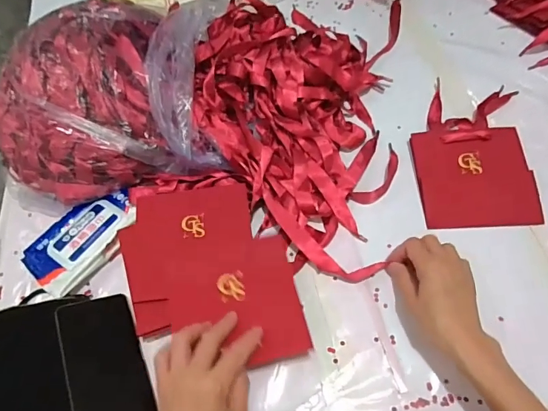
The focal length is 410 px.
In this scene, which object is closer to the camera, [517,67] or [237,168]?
[237,168]

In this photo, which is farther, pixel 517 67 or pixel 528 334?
pixel 517 67

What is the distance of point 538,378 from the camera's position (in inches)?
16.81

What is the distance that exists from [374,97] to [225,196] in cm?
28.6

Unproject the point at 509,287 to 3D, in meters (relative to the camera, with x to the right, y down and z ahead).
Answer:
(0.269, 0.094, 0.474)

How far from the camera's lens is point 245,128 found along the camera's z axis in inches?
22.29

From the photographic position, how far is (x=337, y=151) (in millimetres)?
565

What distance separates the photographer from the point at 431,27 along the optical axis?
710 millimetres

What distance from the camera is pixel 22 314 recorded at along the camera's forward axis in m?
0.440

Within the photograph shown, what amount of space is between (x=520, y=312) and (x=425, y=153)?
0.224m

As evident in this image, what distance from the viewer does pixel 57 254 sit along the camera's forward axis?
19.83 inches

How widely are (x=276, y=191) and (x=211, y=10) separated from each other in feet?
0.924

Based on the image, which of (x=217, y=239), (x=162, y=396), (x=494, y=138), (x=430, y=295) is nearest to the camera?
(x=162, y=396)

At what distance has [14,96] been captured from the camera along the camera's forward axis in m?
0.520

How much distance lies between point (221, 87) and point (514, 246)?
1.442ft

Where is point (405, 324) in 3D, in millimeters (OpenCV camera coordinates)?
(145, 131, 455)

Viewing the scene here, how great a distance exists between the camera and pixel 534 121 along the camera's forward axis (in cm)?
58.1

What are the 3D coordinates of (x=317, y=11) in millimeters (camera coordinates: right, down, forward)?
(77, -340, 737)

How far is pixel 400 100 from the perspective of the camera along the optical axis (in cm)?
62.9

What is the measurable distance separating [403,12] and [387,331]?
553mm

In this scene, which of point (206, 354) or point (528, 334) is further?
point (528, 334)

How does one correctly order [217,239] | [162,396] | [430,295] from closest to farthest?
[162,396] → [430,295] → [217,239]

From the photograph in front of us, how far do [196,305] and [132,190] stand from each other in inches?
7.43
